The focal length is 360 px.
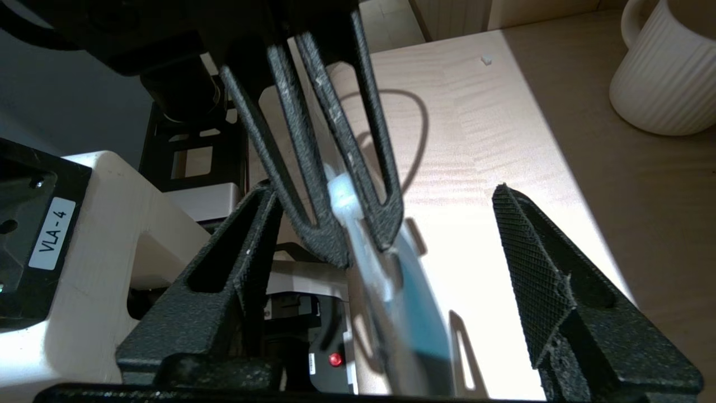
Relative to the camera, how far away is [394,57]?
1.368 ft

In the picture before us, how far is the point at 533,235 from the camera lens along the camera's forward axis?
90 mm

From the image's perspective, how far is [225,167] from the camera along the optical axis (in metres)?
0.498

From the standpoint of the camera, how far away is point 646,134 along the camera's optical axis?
323 millimetres

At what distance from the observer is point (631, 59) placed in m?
0.308

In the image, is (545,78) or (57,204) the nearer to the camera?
(57,204)

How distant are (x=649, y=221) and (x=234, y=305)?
33.0 centimetres

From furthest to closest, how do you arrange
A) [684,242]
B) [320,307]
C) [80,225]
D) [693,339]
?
[320,307] > [684,242] > [693,339] > [80,225]

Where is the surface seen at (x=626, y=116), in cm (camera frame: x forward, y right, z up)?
(32.5, 24.1, 7.5)

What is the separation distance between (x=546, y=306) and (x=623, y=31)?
1.243 ft

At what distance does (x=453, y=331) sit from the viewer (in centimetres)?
26.4

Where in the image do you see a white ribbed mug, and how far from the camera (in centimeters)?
[666,72], 28.0 centimeters

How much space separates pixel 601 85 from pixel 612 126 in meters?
0.051

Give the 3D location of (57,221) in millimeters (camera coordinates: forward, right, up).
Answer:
(191, -160, -11)

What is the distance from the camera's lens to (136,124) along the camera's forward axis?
1.872 ft

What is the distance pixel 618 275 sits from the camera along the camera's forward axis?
0.267 metres

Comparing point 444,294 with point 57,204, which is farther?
point 444,294

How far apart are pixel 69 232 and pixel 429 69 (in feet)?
1.155
